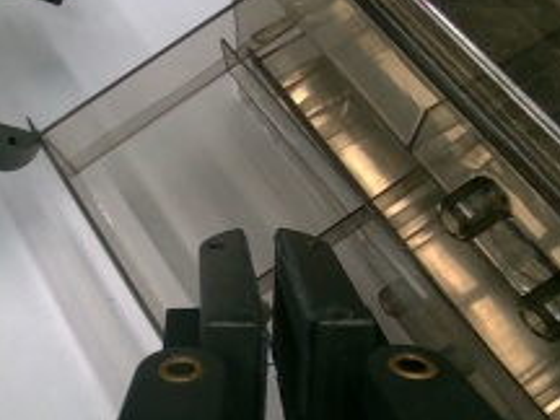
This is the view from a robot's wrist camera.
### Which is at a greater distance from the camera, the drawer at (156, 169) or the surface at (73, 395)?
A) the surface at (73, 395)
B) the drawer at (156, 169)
B

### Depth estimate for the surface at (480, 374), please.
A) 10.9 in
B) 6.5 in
B

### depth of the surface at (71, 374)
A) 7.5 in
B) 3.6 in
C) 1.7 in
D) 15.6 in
A

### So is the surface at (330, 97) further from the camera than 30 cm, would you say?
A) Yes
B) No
B

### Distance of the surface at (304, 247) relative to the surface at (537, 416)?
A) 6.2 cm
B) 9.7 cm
B

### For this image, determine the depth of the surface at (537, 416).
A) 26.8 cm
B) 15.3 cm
B

